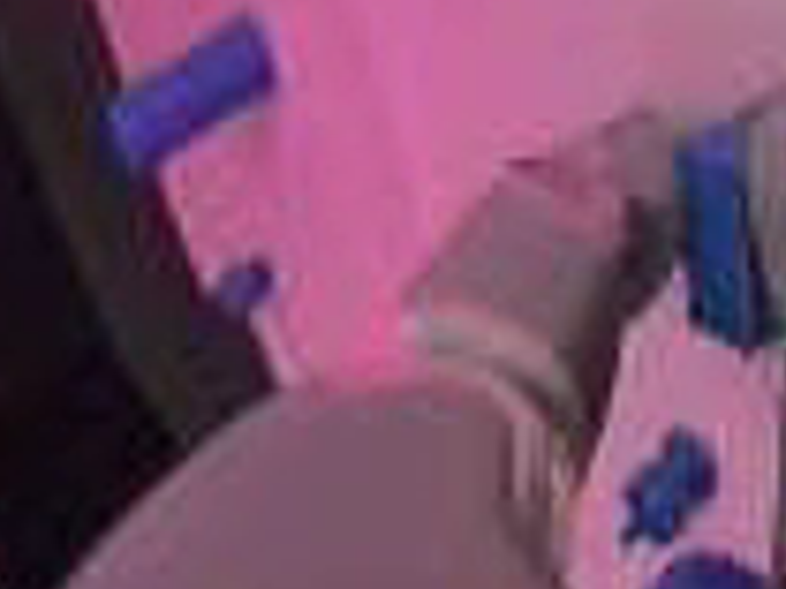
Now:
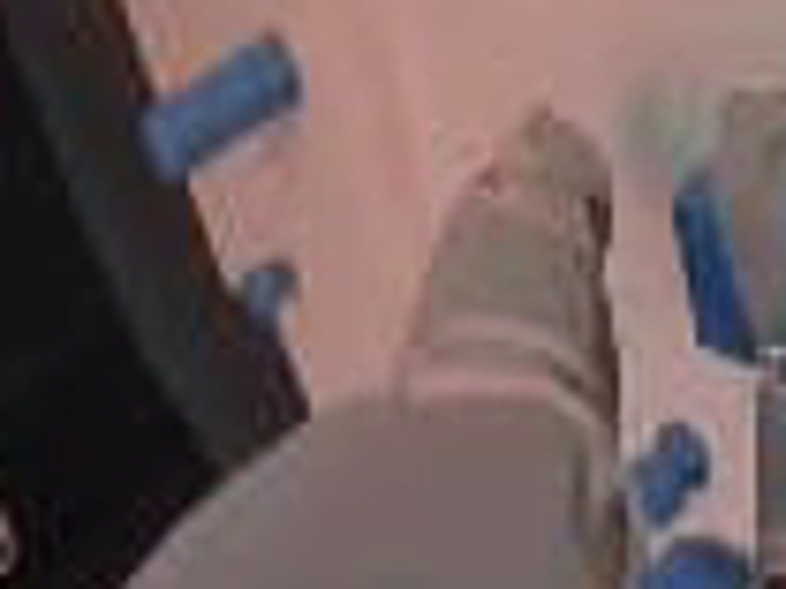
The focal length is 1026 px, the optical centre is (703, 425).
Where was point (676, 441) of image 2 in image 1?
[681, 448]
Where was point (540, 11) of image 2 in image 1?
out of view
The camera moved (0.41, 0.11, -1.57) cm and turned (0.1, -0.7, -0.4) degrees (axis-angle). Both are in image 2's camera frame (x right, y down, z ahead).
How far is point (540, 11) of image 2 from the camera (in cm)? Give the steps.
In image 1: out of view, so can't triangulate
Depth by eye ≈ 17.7 cm
